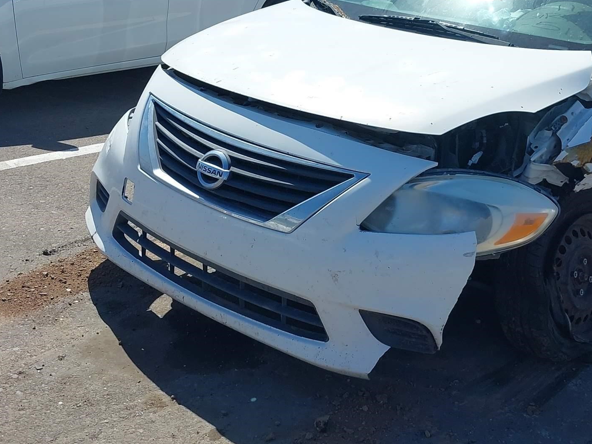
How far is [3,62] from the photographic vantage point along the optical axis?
6341 millimetres

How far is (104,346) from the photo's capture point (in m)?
3.70

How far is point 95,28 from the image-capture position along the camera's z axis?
6.73 metres

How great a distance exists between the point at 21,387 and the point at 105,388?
11.5 inches

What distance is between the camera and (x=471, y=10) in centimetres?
406

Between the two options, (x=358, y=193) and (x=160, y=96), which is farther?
(x=160, y=96)

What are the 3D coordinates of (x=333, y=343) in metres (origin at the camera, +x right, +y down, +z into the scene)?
(0.13, 0.41, 3.15)

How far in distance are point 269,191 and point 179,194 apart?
1.26 ft

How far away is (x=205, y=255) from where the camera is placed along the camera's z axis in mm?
3314

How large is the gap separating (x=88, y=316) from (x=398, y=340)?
1432mm

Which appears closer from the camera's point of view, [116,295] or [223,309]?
[223,309]

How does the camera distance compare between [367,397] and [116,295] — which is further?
[116,295]

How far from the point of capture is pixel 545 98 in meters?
3.33

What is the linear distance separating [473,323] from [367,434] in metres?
0.97

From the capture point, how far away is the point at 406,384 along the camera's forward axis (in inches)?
140

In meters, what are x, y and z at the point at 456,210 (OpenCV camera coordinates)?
(0.55, -0.04, 3.12)

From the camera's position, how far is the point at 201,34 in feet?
13.9

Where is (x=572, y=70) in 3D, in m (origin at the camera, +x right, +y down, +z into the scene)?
(1.07, -0.58, 3.48)

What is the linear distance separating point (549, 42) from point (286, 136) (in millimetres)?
1302

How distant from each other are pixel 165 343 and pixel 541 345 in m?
1.47

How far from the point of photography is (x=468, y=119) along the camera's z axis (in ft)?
10.3
